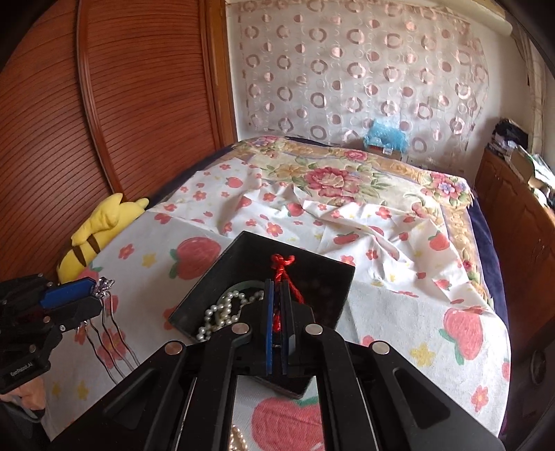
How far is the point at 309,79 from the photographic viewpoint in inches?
58.87

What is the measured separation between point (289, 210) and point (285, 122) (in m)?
1.474

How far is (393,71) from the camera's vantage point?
1.147 meters

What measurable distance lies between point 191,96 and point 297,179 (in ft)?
2.358

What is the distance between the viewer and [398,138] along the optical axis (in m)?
1.455

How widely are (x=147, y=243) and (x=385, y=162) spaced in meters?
1.185

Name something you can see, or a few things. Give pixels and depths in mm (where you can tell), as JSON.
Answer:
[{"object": "pearl necklace", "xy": [216, 309]}, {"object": "red cord bracelet", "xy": [282, 265]}, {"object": "pearl strand", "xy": [239, 440]}, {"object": "open black box", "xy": [222, 278], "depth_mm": 217}]

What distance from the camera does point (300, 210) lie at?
781 mm

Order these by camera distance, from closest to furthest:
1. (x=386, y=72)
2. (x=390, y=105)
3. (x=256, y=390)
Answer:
(x=256, y=390) < (x=386, y=72) < (x=390, y=105)

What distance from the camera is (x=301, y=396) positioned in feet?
0.376

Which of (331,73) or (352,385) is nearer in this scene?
(352,385)

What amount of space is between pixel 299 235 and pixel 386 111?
155.0cm

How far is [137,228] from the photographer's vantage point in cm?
34.3

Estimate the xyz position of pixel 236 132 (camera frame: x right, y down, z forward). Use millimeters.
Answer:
(-436, -1097, 2115)

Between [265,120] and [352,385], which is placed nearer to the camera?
[352,385]

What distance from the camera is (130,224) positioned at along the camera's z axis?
0.353m

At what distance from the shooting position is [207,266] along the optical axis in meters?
0.272

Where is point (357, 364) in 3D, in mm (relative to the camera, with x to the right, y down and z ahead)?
(29, 47, 63)
